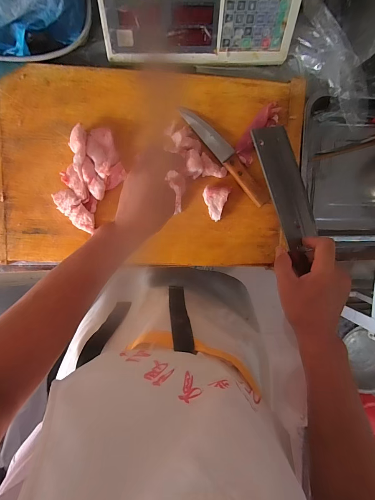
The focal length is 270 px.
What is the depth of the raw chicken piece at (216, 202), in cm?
51.6
